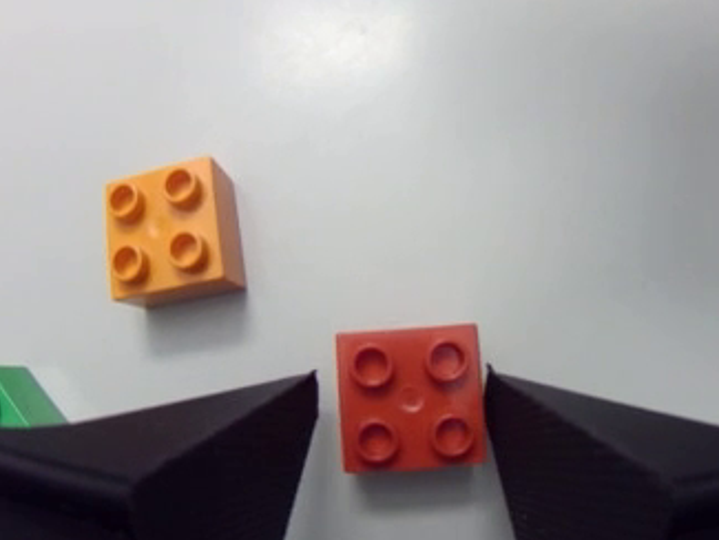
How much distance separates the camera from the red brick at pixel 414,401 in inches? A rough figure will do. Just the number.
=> 5
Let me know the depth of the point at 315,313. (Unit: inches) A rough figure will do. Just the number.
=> 5
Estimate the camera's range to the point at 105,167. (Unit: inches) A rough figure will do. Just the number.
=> 6
